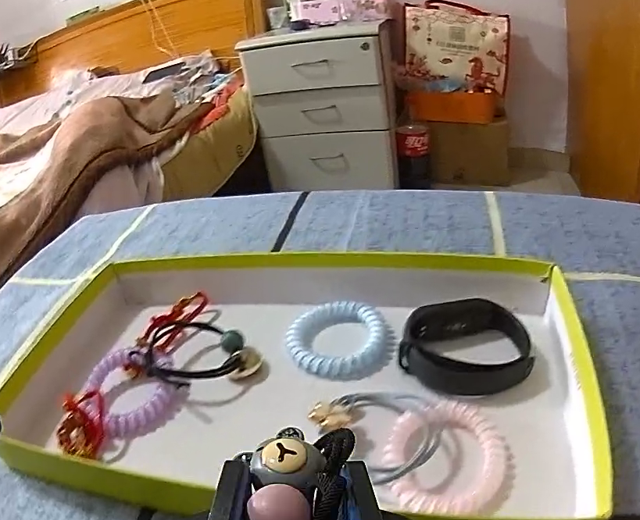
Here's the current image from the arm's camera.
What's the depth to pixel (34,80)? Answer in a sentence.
From the viewpoint of this photo, pixel (34,80) is 1865 millimeters away.
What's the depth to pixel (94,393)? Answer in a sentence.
From the viewpoint of this photo, pixel (94,393) is 217 millimeters away.
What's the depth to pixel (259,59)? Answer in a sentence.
From the viewpoint of this photo, pixel (259,59) is 1261 millimeters away.
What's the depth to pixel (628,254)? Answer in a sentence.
From the viewpoint of this photo, pixel (628,254) is 288 millimeters away.
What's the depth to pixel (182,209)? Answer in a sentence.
From the viewpoint of this photo, pixel (182,209) is 432 millimeters away.
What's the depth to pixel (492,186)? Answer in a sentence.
From the viewpoint of this photo, pixel (492,186) is 1578 millimeters away.
